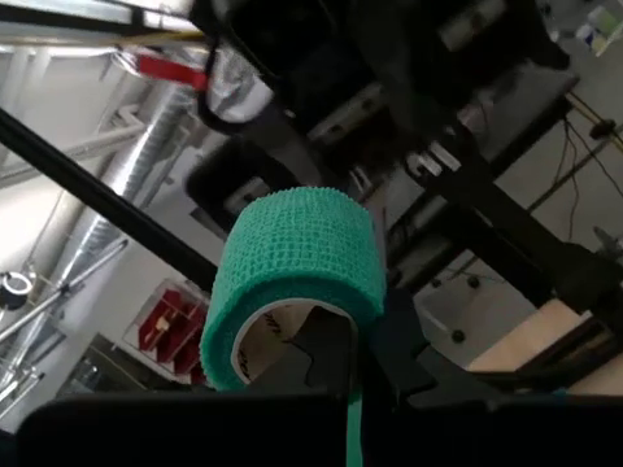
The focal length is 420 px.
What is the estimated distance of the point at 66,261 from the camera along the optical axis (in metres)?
4.39

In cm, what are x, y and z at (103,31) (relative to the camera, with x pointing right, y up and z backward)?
(-91.0, 88.2, -181.4)

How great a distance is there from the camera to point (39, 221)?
13.250ft

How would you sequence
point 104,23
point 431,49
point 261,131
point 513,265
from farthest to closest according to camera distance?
1. point 104,23
2. point 513,265
3. point 261,131
4. point 431,49

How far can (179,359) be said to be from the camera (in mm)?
4828

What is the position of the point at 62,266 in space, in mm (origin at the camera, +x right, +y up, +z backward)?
(-2630, -350, -4393)

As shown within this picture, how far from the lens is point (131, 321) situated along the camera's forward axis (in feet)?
15.78

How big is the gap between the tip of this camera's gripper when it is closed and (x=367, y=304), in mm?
21

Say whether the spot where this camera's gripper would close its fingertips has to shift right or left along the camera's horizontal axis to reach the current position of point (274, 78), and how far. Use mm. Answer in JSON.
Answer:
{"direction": "left", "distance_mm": 27}

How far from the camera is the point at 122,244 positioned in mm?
4744

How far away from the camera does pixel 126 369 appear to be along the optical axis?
4809 millimetres

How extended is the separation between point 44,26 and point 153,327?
3.87 m

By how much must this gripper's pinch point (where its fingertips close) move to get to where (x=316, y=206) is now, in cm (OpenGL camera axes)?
(-0.9, 2.6, -0.1)

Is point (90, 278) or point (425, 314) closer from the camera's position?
point (425, 314)

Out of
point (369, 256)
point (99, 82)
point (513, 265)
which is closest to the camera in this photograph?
point (369, 256)

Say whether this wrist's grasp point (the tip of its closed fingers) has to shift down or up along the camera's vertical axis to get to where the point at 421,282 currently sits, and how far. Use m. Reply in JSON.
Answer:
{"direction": "down", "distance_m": 0.105}

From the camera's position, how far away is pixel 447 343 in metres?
2.23

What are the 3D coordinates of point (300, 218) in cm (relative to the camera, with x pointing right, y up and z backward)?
(-0.3, 0.4, -10.6)

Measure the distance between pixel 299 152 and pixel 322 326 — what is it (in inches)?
5.16

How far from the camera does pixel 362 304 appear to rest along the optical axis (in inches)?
3.49

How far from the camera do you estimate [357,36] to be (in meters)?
0.18

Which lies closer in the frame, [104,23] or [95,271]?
[104,23]

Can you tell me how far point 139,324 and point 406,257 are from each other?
4426 mm

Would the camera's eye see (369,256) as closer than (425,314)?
Yes

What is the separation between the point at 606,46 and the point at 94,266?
516.9cm

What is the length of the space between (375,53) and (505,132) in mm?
893

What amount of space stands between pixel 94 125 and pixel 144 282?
185.9 cm
